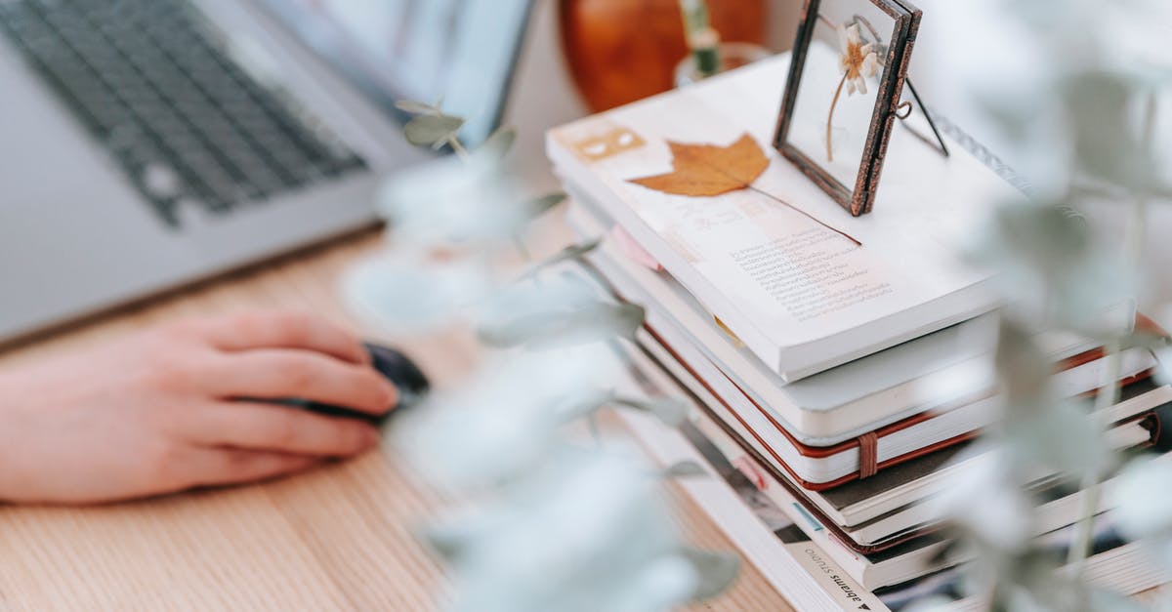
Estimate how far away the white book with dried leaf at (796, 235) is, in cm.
110.9
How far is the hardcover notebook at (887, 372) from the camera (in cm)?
107.1
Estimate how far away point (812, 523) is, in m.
1.127
